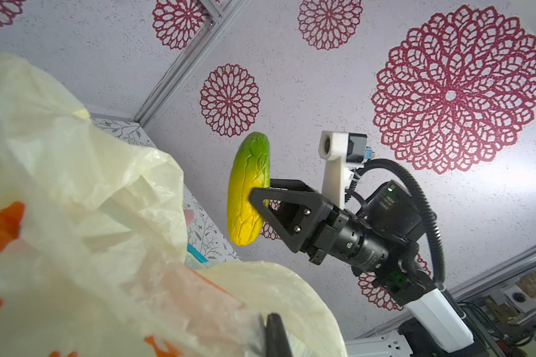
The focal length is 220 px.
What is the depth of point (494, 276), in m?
0.621
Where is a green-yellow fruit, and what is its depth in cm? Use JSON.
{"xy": [248, 164], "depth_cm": 25.1}
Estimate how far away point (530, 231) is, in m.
0.600
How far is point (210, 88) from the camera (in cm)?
74.1
